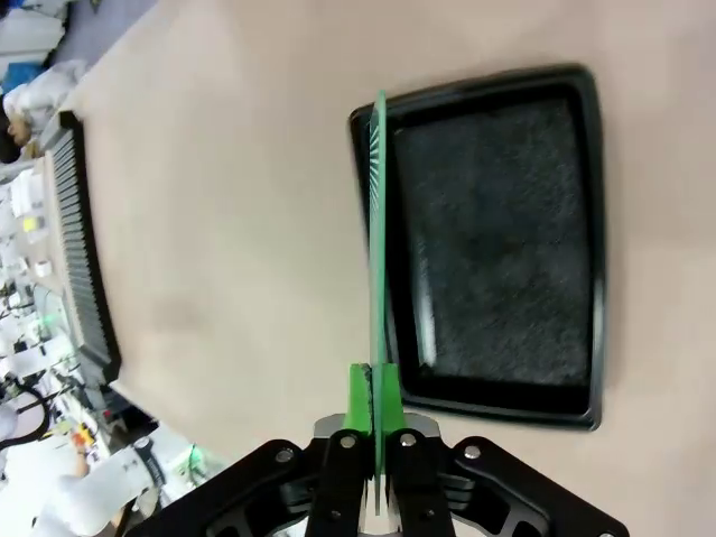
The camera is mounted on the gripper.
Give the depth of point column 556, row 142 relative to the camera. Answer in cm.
I'd estimate 19 cm.
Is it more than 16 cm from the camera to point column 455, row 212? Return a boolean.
true
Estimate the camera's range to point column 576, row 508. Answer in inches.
It's 3 in away.
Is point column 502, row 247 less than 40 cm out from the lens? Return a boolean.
true
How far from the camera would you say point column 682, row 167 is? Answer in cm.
About 16 cm.
